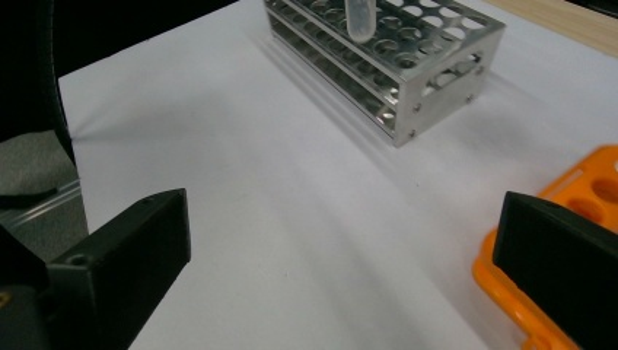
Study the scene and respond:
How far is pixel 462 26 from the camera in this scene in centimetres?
24.5

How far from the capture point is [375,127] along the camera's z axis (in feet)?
0.98

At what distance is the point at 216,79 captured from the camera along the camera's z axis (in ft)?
1.25

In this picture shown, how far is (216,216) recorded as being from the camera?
0.890 feet

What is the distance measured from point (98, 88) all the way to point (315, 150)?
0.31m

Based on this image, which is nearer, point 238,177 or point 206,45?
point 238,177

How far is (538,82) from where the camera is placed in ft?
0.99

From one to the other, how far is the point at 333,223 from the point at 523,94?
221 millimetres

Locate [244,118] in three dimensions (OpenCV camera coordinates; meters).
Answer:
(-0.067, -0.061, 0.334)

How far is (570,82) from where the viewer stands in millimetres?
295

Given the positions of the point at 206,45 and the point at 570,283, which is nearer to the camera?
the point at 570,283

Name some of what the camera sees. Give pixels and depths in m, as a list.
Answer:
- metal rack (394,54): 0.241 m
- orange rack (607,210): 0.176 m

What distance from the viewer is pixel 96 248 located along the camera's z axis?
0.201 ft

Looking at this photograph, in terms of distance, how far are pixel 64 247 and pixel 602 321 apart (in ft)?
4.67

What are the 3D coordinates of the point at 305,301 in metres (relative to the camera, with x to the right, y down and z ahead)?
(-0.002, 0.087, 0.221)

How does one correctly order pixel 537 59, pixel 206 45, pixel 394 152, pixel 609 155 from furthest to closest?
pixel 206 45
pixel 537 59
pixel 394 152
pixel 609 155

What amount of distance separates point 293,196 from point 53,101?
27.8 cm

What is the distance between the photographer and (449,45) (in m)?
0.24
